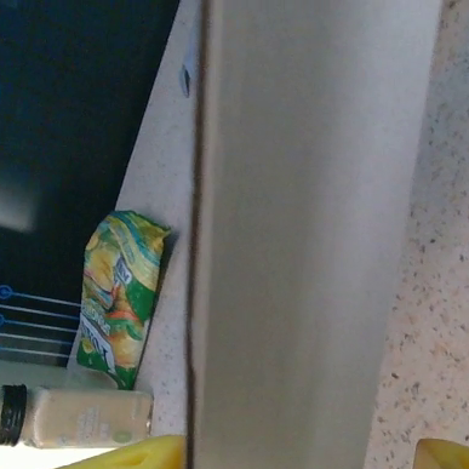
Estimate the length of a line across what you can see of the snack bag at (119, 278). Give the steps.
Actual span ≈ 15.0 cm
Endpoints: (100, 369), (133, 213)
Apparent span = sqrt((133 - 100)^2 + (369 - 213)^2) = 159 px
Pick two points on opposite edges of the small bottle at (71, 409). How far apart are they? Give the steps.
Actual span ≈ 4.2 cm
Endpoints: (69, 447), (73, 387)
Apparent span = sqrt((73 - 69)^2 + (447 - 387)^2) = 60 px
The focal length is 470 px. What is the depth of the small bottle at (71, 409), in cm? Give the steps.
Distance from the camera = focal length * actual span / apparent span = 470 * 4.2 / 60 = 32.9 cm
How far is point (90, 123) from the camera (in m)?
0.556
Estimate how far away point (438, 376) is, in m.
0.187
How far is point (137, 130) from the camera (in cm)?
58.6
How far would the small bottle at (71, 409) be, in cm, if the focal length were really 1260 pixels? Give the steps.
Distance from the camera = focal length * actual span / apparent span = 1260 * 4.2 / 60 = 88.2 cm
